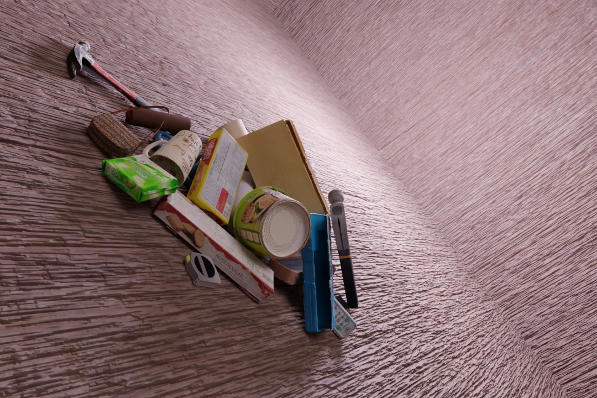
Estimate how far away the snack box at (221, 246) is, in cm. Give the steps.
Edges: (161, 198), (271, 293)
Real size across the line of sight ≈ 27.9 cm
Size in pixels = √((271 - 161)² + (293 - 198)²) = 145 px
Focal length ≈ 510 px
Distance from the camera = focal length · real size / size in pixels = 510 · 27.9 / 145 = 98.1 cm
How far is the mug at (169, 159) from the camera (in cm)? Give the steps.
Edges: (145, 146), (185, 180)
Real size across the line of sight ≈ 10.5 cm
Size in pixels = √((185 - 145)² + (180 - 146)²) = 52 px
Distance from the camera = focal length · real size / size in pixels = 510 · 10.5 / 52 = 103.0 cm
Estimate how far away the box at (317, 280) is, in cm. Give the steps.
Edges: (314, 213), (320, 332)
Real size across the line of sight ≈ 25.1 cm
Size in pixels = √((320 - 314)² + (332 - 213)²) = 119 px
Distance from the camera = focal length · real size / size in pixels = 510 · 25.1 / 119 = 107.6 cm
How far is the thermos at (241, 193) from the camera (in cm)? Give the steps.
Edges: (250, 173), (230, 234)
Real size across the line of sight ≈ 14.5 cm
Size in pixels = √((250 - 230)² + (234 - 173)²) = 64 px
Distance from the camera = focal length · real size / size in pixels = 510 · 14.5 / 64 = 115.5 cm
